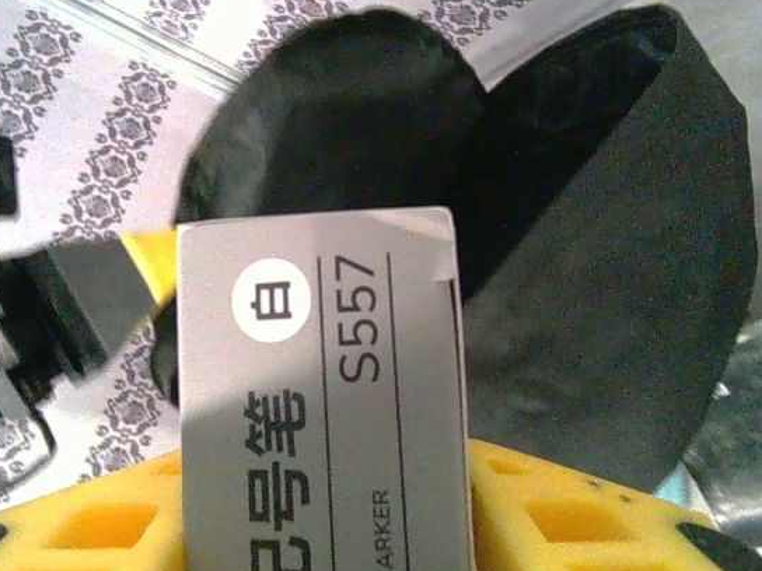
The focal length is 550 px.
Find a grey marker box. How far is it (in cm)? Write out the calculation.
Pixel: (325, 409)
Opposite edges: (180, 410), (464, 395)
Span in the image = √((464 − 180)² + (410 − 395)²) = 284 px
Real span ≈ 3.3 cm
Depth = focal length × real span / span in the image = 550 × 3.3 / 284 = 6.4 cm
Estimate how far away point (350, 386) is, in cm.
6.3
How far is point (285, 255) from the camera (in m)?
0.064
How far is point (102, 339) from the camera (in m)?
0.248
